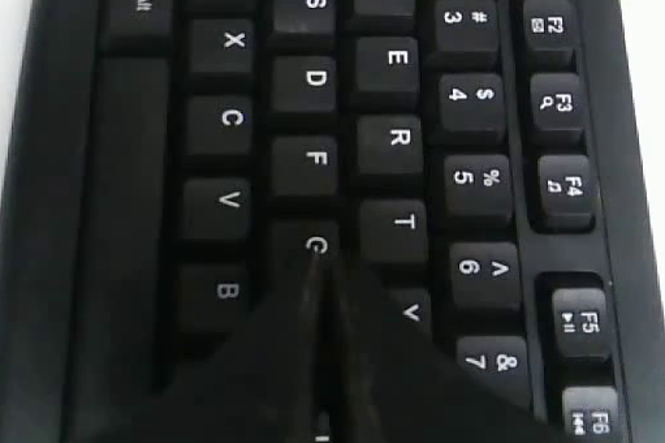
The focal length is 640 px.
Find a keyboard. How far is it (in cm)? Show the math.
Location: (288, 61)
Endpoints: (8, 175), (640, 175)
Span in pixels = 640 − 8 = 632 px
True span ≈ 14.2 cm
Depth = focal length × true span ÷ span in pixels = 640 × 14.2 ÷ 632 = 14.4 cm
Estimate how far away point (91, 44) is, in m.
0.151
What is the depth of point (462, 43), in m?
0.147
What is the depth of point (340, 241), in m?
0.138
